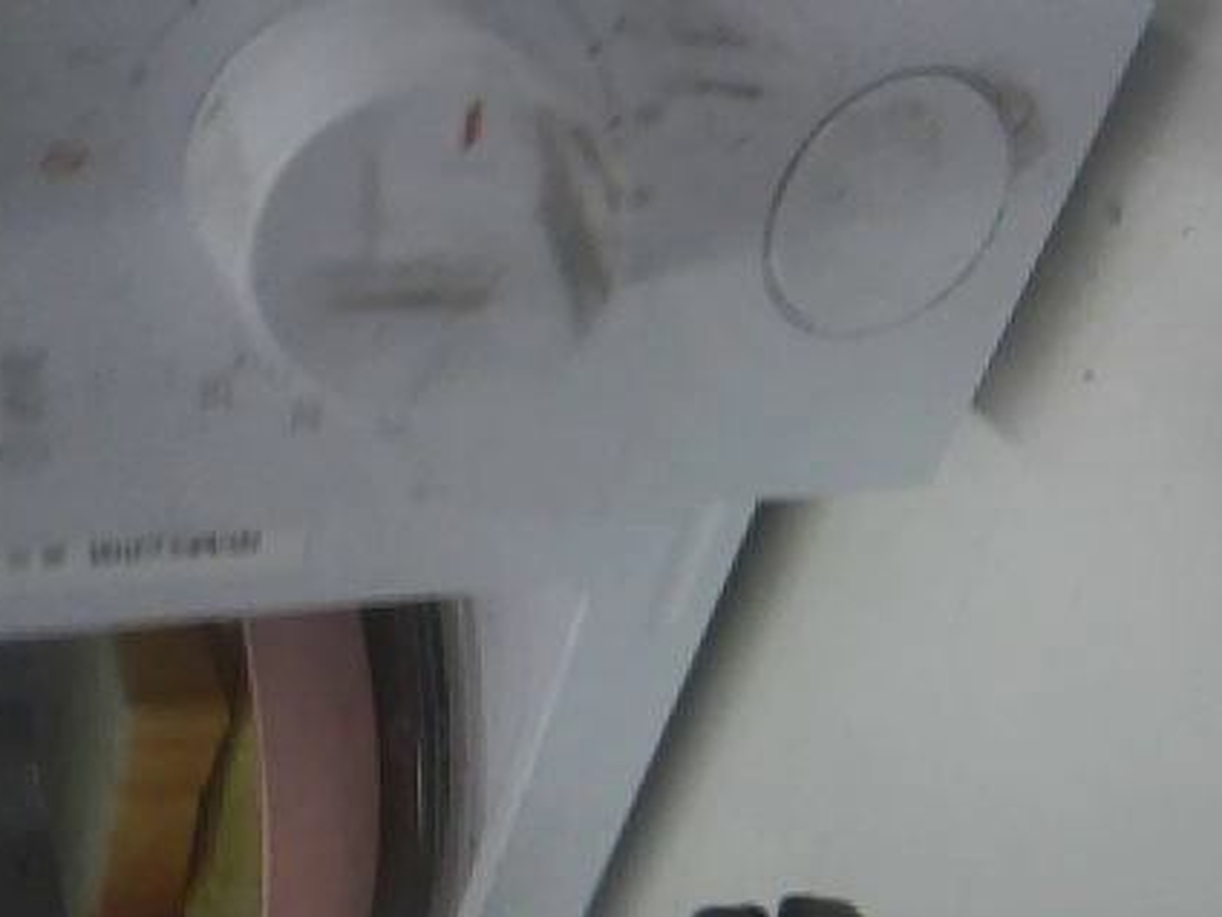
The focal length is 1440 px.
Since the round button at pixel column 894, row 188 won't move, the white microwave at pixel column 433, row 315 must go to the right in the image to meet it.
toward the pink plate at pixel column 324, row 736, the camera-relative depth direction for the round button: farther
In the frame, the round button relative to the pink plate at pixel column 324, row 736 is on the right.
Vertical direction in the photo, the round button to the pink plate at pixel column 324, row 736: down.
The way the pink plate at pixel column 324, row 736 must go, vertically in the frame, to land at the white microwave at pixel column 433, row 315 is up.
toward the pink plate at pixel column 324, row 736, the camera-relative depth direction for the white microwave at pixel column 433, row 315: farther
